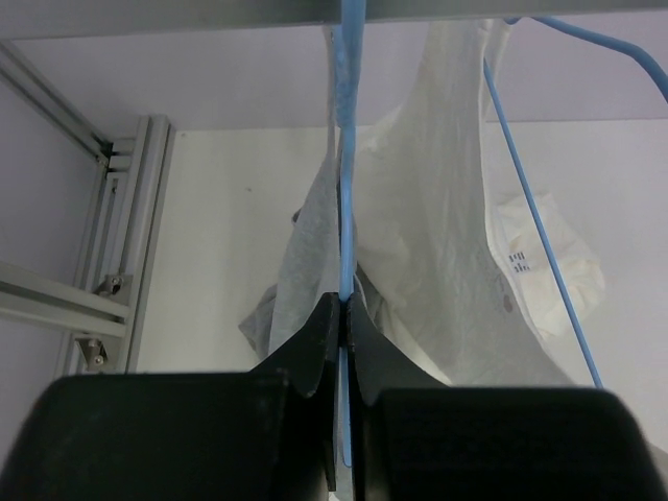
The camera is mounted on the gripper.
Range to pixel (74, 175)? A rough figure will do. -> 61 centimeters.
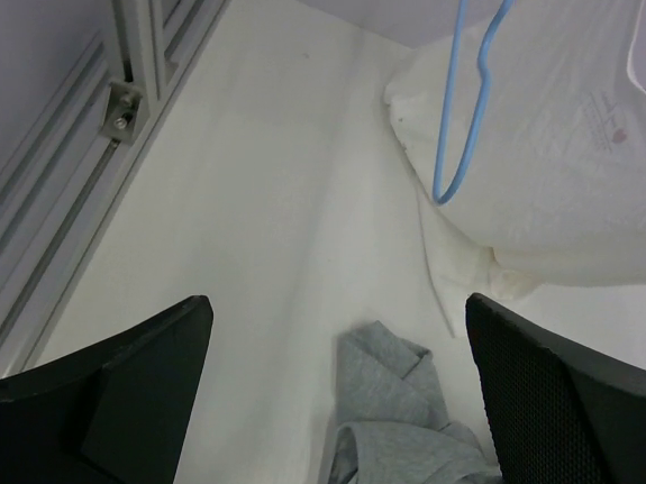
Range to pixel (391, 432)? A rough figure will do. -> 38 centimeters.
